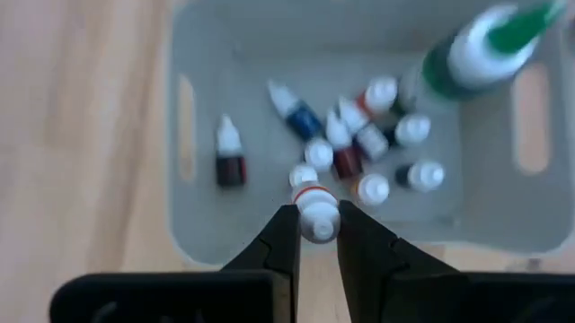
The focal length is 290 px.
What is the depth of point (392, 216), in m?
0.216
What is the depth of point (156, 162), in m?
0.217
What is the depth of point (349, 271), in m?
0.083
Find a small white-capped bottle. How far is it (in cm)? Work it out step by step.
Position in the image: (420, 176)
Edge pixels: (416, 162), (425, 191)
Apparent span = sqrt((425 - 416)^2 + (191 - 162)^2) = 30 px
True span ≈ 2.1 cm
Depth = focal length * true span / apparent span = 290 * 2.1 / 30 = 20.3 cm
